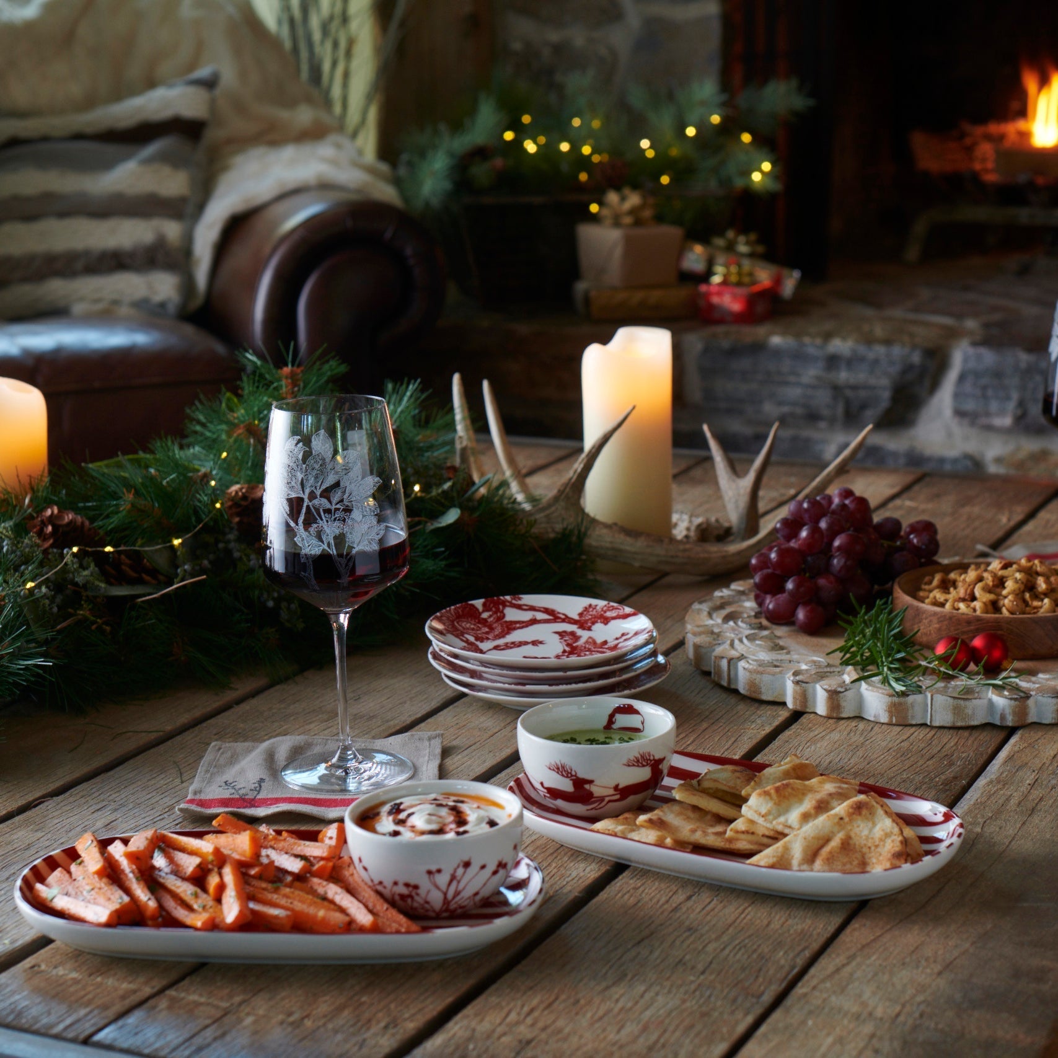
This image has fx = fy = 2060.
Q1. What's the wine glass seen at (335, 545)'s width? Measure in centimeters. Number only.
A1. 8.2

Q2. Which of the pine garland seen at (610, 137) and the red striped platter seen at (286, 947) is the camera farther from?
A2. pine garland

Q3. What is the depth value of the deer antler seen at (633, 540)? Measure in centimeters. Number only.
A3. 167.2

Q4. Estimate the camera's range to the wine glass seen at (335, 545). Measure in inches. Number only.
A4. 47.5

